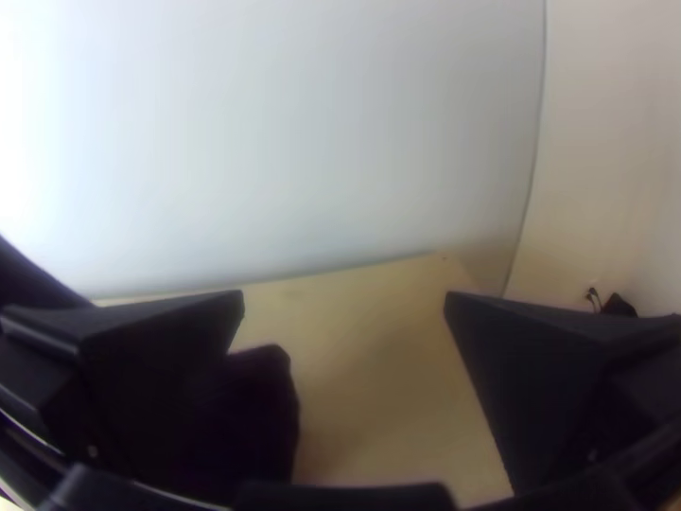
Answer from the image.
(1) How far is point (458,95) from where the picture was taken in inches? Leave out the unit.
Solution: 21
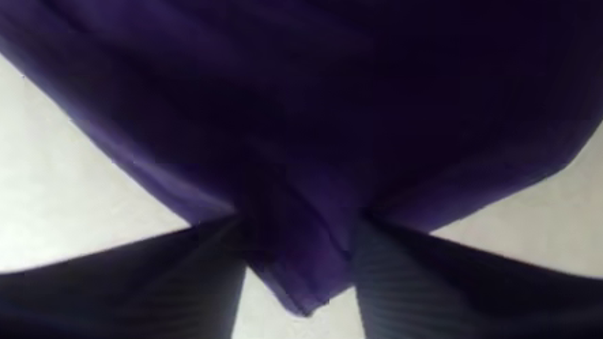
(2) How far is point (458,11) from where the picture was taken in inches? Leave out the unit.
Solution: 5
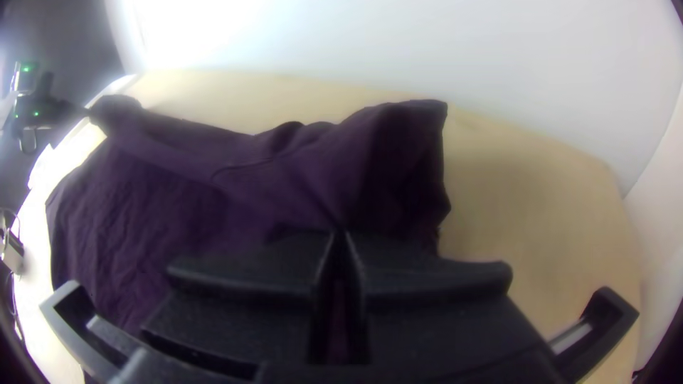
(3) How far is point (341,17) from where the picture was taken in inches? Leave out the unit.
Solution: 16
